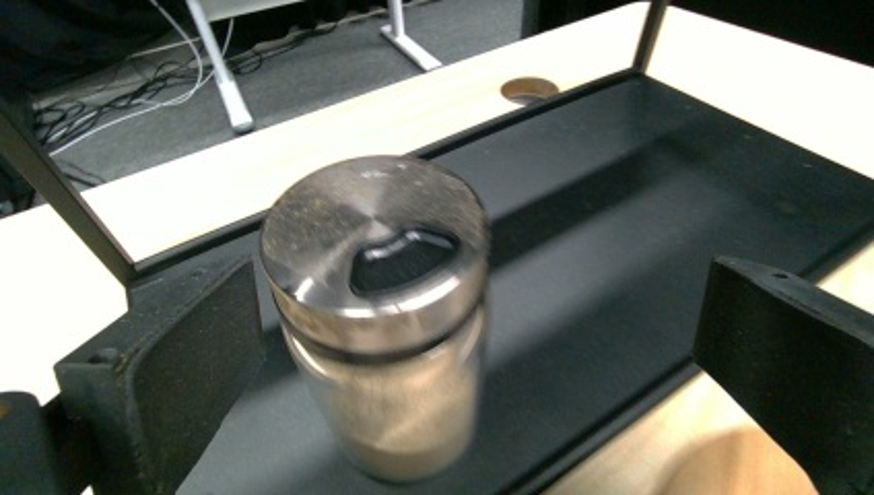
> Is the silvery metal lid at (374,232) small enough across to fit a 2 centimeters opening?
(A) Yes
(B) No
(B) No
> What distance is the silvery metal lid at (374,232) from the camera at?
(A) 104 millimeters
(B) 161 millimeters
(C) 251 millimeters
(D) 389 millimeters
(A) 104 millimeters
